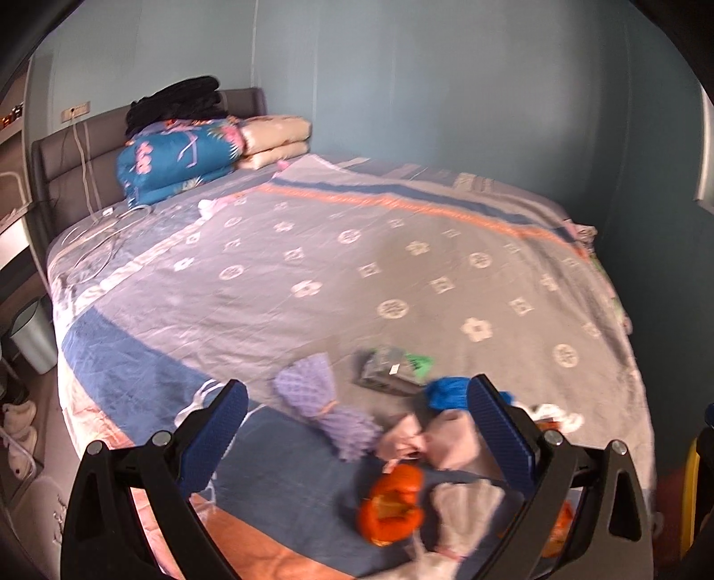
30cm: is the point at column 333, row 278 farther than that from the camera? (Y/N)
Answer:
Y
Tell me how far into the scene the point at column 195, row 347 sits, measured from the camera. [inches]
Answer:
13.0in
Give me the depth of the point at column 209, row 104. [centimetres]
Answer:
100.7cm
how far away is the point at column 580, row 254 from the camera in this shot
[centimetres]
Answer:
54.7cm
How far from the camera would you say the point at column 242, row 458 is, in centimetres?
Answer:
21.9cm
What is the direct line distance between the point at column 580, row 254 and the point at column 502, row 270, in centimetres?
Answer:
32.5cm
